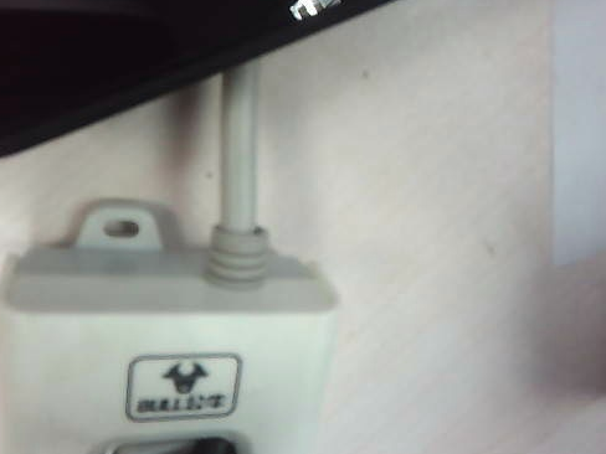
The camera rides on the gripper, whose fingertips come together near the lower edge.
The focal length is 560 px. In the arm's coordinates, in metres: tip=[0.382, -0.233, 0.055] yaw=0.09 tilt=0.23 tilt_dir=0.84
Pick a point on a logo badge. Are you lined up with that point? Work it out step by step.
Logo badge: at (184, 388)
Spot straight below the gripper: (212, 437)
Gap right in the picture ≈ -0.005 m
Gap up in the picture ≈ 0.010 m
Picture right, in the arm's axes = (cos(yaw), sin(yaw)) = (cos(0.09), sin(0.09)) = (0.996, 0.090)
Picture up, in the arm's axes = (-sin(yaw), cos(yaw)) = (-0.090, 0.996)
Move = gap right × picture right + gap up × picture up = -0.005 × (0.996, 0.090) + 0.010 × (-0.090, 0.996) = (-0.006, 0.010) m
Target = tip + move = (0.382, -0.233) + (-0.006, 0.010) = (0.376, -0.223) m
Distance to move = √((-0.006)² + 0.010²) = 0.012 m
Lined up (within 0.02 m)? 0.012 < 0.02, so yes
